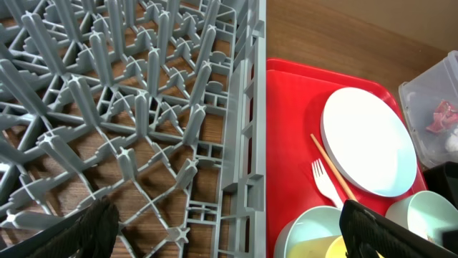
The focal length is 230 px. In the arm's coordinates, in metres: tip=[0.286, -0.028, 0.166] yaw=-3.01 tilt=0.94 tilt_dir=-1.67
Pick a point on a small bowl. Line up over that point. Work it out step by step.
Small bowl: at (315, 225)
Spot straight below the gripper: (180, 228)
Offset right in the image ≈ 0.163 m
Offset up in the image ≈ 0.008 m
Image right, in the arm's axes = (cos(yaw), sin(yaw)) = (cos(-3.01), sin(-3.01)) = (-0.991, -0.131)
Image up, in the arm's axes = (-sin(yaw), cos(yaw)) = (0.131, -0.991)
Move = offset right × image right + offset up × image up = 0.163 × (-0.991, -0.131) + 0.008 × (0.131, -0.991) = (-0.160, -0.029) m
Target = tip + move = (0.286, -0.028) + (-0.160, -0.029) = (0.126, -0.057) m
Length of the move = √((-0.160)² + (-0.029)²) = 0.163 m
Lined up already (within 0.02 m)? 0.163 ≥ 0.02, so no
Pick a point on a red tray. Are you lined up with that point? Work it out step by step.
Red tray: at (303, 84)
Spot straight below the gripper: (180, 228)
Offset right in the image ≈ 0.185 m
Offset up in the image ≈ 0.230 m
Image right, in the arm's axes = (cos(yaw), sin(yaw)) = (cos(-3.01), sin(-3.01)) = (-0.991, -0.131)
Image up, in the arm's axes = (-sin(yaw), cos(yaw)) = (0.131, -0.991)
Move = offset right × image right + offset up × image up = 0.185 × (-0.991, -0.131) + 0.230 × (0.131, -0.991) = (-0.153, -0.252) m
Target = tip + move = (0.286, -0.028) + (-0.153, -0.252) = (0.133, -0.280) m
Length of the move = √((-0.153)² + (-0.252)²) = 0.295 m
Lined up (within 0.02 m)? 0.295 ≥ 0.02, so no
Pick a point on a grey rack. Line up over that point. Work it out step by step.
Grey rack: at (64, 33)
Spot straight below the gripper: (180, 228)
Offset right in the image ≈ -0.165 m
Offset up in the image ≈ 0.219 m
Image right, in the arm's axes = (cos(yaw), sin(yaw)) = (cos(-3.01), sin(-3.01)) = (-0.991, -0.131)
Image up, in the arm's axes = (-sin(yaw), cos(yaw)) = (0.131, -0.991)
Move = offset right × image right + offset up × image up = -0.165 × (-0.991, -0.131) + 0.219 × (0.131, -0.991) = (0.192, -0.195) m
Target = tip + move = (0.286, -0.028) + (0.192, -0.195) = (0.478, -0.223) m
Length of the move = √(0.192² + (-0.195)²) = 0.274 m
Lined up already (within 0.02 m)? 0.274 ≥ 0.02, so no
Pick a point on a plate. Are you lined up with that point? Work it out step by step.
Plate: at (365, 135)
Spot straight below the gripper: (180, 228)
Offset right in the image ≈ 0.293 m
Offset up in the image ≈ 0.152 m
Image right, in the arm's axes = (cos(yaw), sin(yaw)) = (cos(-3.01), sin(-3.01)) = (-0.991, -0.131)
Image up, in the arm's axes = (-sin(yaw), cos(yaw)) = (0.131, -0.991)
Move = offset right × image right + offset up × image up = 0.293 × (-0.991, -0.131) + 0.152 × (0.131, -0.991) = (-0.270, -0.189) m
Target = tip + move = (0.286, -0.028) + (-0.270, -0.189) = (0.016, -0.217) m
Length of the move = √((-0.270)² + (-0.189)²) = 0.330 m
Lined up (within 0.02 m)? 0.330 ≥ 0.02, so no
